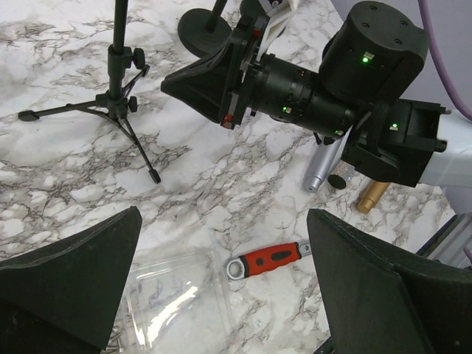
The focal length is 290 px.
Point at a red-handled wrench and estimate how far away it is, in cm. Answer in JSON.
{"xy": [264, 259], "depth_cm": 44.6}
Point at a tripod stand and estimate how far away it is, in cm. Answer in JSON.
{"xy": [113, 99], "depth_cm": 36.9}
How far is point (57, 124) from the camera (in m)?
0.398
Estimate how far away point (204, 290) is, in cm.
41.2
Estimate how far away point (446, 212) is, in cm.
69.3
